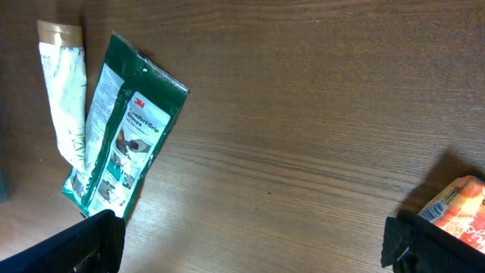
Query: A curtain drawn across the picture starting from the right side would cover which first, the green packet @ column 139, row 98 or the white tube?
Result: The green packet
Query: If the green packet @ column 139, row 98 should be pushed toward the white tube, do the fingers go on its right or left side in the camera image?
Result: Right
